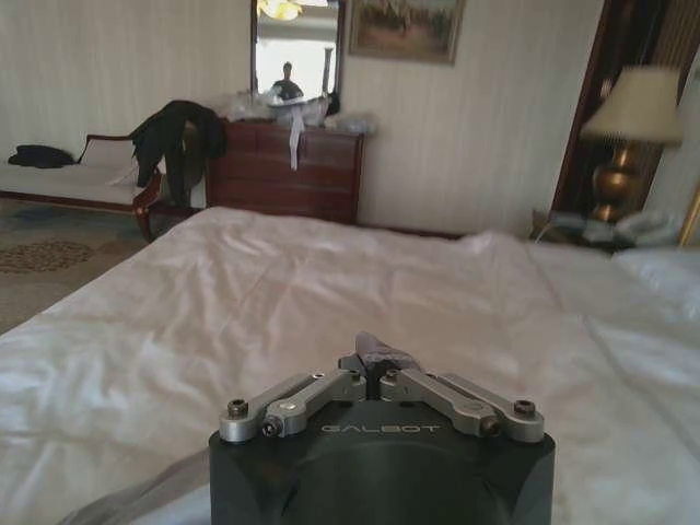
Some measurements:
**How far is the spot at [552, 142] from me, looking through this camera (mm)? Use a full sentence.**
The spot at [552, 142] sits 3363 millimetres from the camera.

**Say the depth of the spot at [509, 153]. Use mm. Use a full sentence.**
Seen from the camera, the spot at [509, 153] lies at a depth of 3428 millimetres.

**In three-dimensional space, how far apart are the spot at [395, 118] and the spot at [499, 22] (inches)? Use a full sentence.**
The Euclidean distance from the spot at [395, 118] to the spot at [499, 22] measures 39.2 inches.

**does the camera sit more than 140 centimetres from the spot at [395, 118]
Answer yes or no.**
yes

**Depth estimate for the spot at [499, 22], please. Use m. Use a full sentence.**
The distance from the camera to the spot at [499, 22] is 3.105 metres.

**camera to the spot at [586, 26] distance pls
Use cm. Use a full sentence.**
The estimated depth of the spot at [586, 26] from the camera is 306.0 centimetres.

